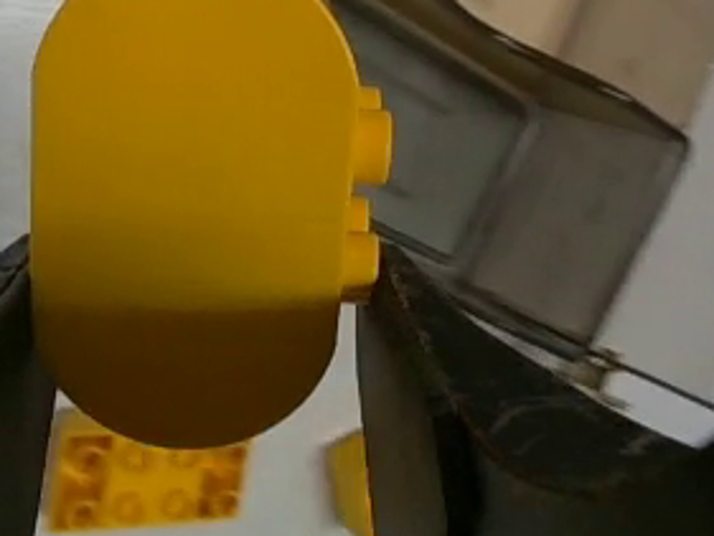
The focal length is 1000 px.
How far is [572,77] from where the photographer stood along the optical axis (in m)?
0.305

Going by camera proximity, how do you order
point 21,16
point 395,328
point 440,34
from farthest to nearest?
point 440,34 → point 21,16 → point 395,328

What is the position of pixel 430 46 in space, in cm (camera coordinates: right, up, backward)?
(2.5, 7.5, -33.8)

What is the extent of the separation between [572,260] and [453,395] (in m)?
0.262

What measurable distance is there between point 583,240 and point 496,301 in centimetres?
3.9

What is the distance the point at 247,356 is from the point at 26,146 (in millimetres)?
171

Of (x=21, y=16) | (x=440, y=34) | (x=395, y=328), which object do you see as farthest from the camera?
(x=440, y=34)

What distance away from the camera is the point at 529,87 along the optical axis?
350 mm

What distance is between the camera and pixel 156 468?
0.301 metres

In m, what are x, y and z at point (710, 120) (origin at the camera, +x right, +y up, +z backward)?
(0.152, 0.065, -0.446)

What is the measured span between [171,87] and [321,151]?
19 mm

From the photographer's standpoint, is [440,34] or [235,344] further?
[440,34]

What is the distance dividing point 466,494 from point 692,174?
39.5cm

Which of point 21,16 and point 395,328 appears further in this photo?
point 21,16

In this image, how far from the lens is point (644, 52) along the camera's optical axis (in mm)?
347

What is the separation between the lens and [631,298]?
41.4 centimetres

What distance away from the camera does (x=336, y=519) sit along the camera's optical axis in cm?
37.5

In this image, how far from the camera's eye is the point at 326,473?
367 mm

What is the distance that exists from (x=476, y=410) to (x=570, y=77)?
0.774 feet

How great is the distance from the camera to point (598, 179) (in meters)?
0.344

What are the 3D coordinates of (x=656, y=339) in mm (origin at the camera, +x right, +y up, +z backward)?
(118, -27, -417)

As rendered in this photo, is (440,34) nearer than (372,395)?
No

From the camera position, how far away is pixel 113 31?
11.2 centimetres
